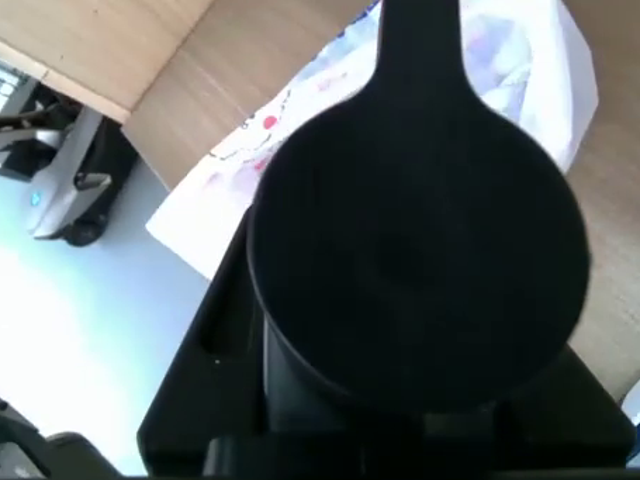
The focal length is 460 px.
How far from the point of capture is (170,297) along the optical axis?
1544 mm

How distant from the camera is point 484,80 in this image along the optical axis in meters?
0.39

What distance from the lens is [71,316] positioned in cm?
174.1

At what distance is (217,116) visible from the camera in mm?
551

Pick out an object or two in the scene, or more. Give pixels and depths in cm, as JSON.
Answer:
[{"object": "bag", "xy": [284, 110], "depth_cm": 35.5}]

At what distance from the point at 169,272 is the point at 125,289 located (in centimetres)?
20.8

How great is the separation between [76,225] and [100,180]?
197 millimetres

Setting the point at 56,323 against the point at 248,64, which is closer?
the point at 248,64

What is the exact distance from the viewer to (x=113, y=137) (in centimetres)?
160.4

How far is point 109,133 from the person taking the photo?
158.3 cm

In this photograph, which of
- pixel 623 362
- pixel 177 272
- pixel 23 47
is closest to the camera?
pixel 623 362

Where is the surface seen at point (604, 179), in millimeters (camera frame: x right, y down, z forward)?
(221, -47, 361)

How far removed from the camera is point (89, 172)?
5.175ft

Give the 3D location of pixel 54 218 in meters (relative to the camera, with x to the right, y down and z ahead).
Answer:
(-0.933, -0.074, 1.590)

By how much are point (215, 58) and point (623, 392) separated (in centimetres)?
53.9

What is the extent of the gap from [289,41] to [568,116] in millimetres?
327

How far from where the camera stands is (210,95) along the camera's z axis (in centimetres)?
56.3
